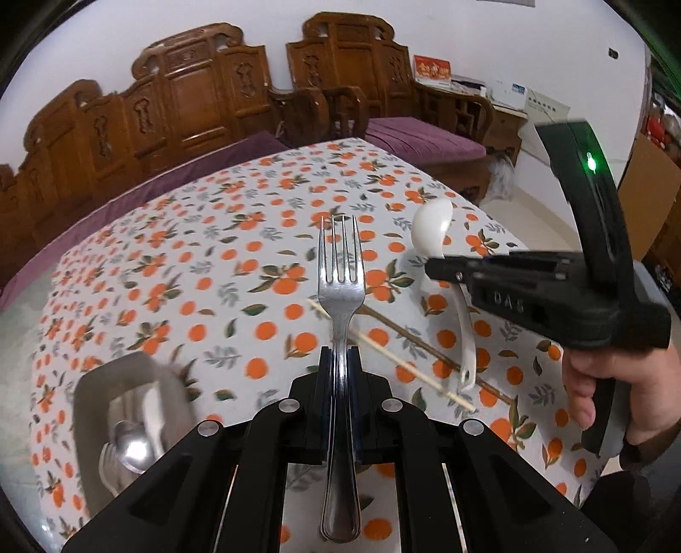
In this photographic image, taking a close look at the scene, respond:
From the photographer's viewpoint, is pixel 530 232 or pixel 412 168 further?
pixel 530 232

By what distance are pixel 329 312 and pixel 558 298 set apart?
12.0 cm

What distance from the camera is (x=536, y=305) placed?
0.097 metres

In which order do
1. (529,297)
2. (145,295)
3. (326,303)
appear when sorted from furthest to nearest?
(145,295), (326,303), (529,297)

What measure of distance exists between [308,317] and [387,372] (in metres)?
0.094

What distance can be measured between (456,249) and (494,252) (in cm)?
6.3

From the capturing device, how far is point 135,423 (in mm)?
172

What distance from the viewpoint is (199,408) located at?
19.5cm

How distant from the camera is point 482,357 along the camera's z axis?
0.223m

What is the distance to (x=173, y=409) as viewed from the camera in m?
0.168

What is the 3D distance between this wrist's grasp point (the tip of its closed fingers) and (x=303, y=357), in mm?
109

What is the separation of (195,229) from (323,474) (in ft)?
1.247

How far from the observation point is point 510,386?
7.85 inches

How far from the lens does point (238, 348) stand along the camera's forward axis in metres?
0.235

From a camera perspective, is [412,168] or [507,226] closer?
[412,168]

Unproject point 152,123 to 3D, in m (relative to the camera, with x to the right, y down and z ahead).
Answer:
(-0.811, -0.718, 0.738)

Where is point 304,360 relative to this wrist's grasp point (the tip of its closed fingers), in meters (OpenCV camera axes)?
(-0.031, 0.029, 0.097)

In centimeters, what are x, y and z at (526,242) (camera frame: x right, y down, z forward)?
(100.5, -25.5, 113.8)

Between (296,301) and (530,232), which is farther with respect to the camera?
(530,232)

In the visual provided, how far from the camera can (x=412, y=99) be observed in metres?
1.172

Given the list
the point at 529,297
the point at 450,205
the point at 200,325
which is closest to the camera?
the point at 529,297

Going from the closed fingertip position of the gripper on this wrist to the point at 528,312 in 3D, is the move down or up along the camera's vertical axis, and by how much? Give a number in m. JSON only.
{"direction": "up", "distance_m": 0.024}

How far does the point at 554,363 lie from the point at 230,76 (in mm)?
1374

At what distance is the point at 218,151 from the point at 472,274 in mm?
1123

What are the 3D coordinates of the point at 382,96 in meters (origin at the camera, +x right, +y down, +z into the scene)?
(0.230, -1.037, 1.117)

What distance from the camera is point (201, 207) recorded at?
0.408 meters

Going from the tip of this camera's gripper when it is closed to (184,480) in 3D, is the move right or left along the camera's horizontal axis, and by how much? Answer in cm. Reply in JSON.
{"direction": "left", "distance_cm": 3.8}
